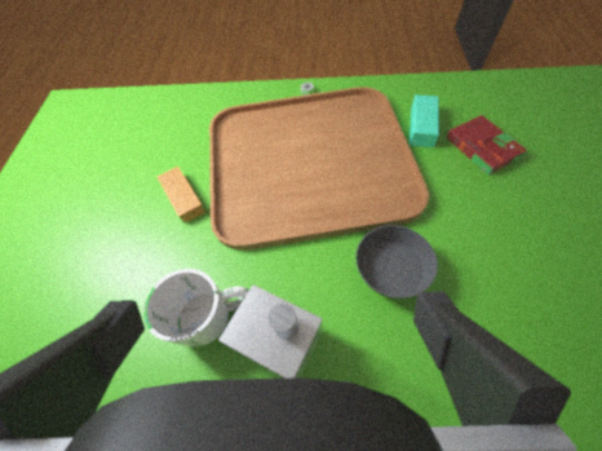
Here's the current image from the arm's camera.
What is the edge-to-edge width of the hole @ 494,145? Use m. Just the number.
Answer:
0.030
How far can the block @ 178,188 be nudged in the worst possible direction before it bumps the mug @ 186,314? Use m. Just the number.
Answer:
0.103
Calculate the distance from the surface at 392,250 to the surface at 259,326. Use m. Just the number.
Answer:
0.179
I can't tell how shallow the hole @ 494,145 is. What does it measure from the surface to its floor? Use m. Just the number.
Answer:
0.003
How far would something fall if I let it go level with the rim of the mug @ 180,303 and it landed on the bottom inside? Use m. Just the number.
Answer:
0.054
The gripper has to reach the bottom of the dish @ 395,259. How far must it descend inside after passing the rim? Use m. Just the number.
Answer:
0.023
